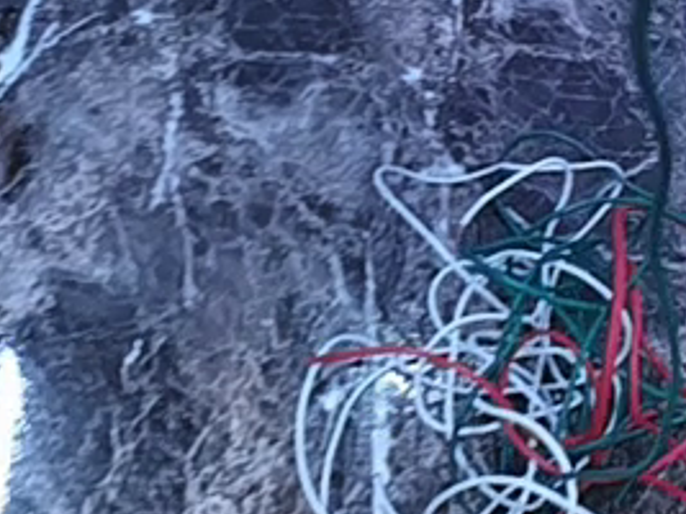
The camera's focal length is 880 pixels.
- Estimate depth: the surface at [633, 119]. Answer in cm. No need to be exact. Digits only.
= 31
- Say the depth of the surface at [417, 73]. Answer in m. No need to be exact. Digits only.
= 0.32
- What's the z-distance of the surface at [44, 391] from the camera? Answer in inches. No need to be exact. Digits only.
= 10
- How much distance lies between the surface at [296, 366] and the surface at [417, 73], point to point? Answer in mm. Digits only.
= 120
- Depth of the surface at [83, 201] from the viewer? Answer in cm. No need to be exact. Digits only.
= 28
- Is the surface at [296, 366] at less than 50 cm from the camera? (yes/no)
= Yes.
